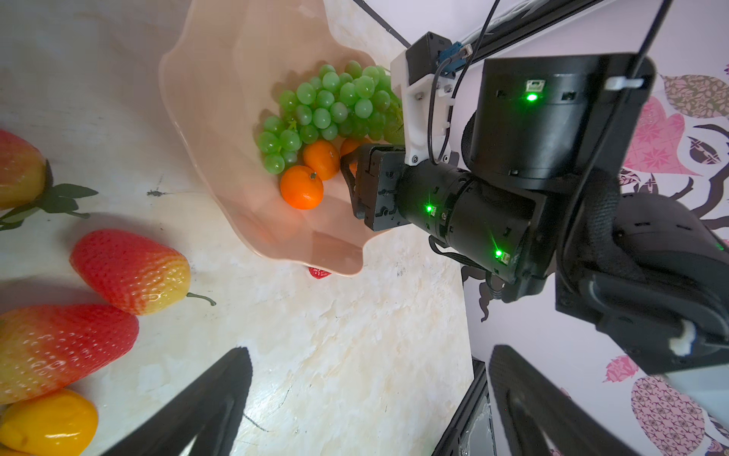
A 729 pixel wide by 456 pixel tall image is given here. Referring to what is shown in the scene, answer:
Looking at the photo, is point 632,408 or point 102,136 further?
point 632,408

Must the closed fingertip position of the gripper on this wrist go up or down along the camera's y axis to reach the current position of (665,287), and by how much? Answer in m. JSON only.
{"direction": "up", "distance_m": 0.022}

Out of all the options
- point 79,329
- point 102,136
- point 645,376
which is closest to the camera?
point 79,329

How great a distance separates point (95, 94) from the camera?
0.163m

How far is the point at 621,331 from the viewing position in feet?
0.413

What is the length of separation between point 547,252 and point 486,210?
0.136 ft

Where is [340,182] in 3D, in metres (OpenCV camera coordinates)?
(-0.031, -0.041, 0.305)

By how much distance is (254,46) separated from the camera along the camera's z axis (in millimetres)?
234

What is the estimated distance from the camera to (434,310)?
495 millimetres

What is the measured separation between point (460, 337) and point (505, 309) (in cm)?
15.2

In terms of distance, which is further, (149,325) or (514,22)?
(514,22)

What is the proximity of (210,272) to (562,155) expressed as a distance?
24.7 centimetres

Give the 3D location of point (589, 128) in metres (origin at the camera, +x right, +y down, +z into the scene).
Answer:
(0.109, -0.041, 0.124)

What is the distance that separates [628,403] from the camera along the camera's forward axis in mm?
502

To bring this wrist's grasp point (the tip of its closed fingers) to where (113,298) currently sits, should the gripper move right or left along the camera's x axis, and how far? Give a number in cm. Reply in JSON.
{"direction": "left", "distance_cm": 14.4}

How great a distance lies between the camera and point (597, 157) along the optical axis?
0.126 m

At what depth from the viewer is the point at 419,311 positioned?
0.454m

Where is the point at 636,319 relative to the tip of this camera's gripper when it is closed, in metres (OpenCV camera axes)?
(0.124, -0.007, 0.022)

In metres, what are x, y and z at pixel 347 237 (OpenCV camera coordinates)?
(-0.019, 0.018, 0.265)

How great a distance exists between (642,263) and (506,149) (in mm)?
79

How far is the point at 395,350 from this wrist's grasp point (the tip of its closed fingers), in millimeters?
321

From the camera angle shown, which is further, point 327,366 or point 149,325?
point 327,366

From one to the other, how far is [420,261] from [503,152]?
35.4cm

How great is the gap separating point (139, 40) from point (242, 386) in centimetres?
23.3

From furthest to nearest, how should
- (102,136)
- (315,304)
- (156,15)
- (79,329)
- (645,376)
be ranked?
1. (645,376)
2. (315,304)
3. (156,15)
4. (102,136)
5. (79,329)

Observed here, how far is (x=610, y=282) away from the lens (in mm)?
120

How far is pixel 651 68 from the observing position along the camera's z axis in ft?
0.361
